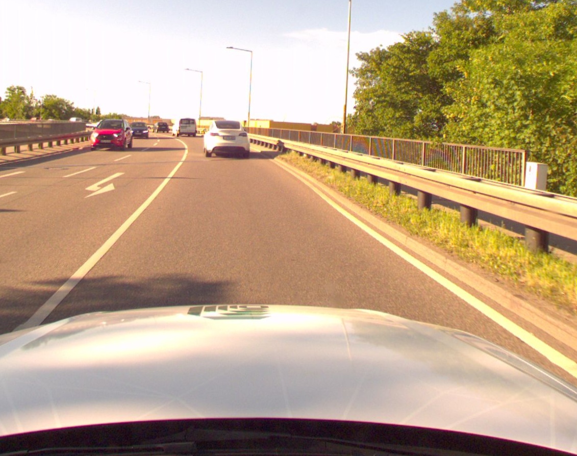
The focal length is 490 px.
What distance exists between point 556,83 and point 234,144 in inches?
478

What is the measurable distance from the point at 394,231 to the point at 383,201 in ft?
5.76

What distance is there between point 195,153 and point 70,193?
12750mm

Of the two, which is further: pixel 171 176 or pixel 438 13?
pixel 438 13

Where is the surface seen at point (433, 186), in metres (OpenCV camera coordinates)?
(1.89, -0.58, 7.00)

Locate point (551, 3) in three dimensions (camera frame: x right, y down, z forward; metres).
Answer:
(11.24, -9.53, 21.48)

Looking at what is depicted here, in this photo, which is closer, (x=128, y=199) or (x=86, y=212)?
(x=86, y=212)

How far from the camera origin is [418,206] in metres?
8.11

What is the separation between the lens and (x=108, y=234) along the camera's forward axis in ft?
22.1

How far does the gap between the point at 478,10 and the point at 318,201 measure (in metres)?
18.9

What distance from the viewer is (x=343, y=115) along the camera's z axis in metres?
24.3

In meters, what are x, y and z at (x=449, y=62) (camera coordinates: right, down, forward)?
(6.30, -6.50, 19.77)

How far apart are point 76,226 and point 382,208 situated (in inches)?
184

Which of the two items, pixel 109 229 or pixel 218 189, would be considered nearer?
pixel 109 229

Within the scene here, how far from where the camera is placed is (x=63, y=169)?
48.8 feet

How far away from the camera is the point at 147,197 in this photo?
988 centimetres

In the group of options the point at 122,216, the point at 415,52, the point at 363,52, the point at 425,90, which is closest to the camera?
the point at 122,216

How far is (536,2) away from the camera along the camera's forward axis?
23.6 metres

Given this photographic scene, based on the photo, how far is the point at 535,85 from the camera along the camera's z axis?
1044cm

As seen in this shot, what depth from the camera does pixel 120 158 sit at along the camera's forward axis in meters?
19.5

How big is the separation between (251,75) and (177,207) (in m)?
41.2

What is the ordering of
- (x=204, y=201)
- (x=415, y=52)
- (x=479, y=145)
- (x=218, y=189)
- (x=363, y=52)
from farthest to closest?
1. (x=363, y=52)
2. (x=415, y=52)
3. (x=479, y=145)
4. (x=218, y=189)
5. (x=204, y=201)

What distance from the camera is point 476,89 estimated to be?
12.4 m
